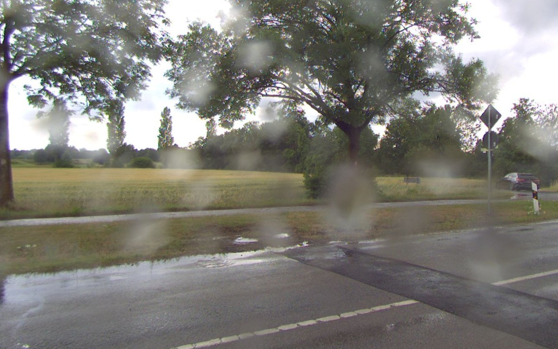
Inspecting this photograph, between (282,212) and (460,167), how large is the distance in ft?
197

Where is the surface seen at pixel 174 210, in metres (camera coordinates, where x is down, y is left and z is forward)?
(1.09, 3.31, 13.55)

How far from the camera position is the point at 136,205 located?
1456 cm

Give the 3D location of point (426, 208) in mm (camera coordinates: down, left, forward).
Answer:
(1098, -5083, 14531)

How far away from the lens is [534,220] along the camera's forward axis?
1101 cm

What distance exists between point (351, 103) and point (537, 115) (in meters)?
48.4

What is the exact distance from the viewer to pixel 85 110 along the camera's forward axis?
1691 centimetres

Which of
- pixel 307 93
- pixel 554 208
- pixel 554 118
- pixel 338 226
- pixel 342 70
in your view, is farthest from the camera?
pixel 554 118

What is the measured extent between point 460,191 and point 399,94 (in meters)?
5.86

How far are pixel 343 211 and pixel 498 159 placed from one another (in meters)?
49.1

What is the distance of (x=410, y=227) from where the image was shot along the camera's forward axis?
31.6 ft

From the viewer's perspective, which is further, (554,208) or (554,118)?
(554,118)

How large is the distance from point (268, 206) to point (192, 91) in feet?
23.6

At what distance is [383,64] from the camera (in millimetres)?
20294

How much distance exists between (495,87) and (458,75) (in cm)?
194

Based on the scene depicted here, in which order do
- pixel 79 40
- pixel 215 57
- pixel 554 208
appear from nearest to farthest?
pixel 79 40
pixel 554 208
pixel 215 57

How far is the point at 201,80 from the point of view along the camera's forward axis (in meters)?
18.7

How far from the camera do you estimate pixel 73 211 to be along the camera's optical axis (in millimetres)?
13593

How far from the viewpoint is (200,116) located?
663 inches

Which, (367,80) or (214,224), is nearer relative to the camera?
(214,224)

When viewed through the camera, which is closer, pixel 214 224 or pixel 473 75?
pixel 214 224

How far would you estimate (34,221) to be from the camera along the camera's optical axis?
10327 mm

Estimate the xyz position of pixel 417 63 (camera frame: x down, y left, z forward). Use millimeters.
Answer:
(-5071, -6607, 19834)
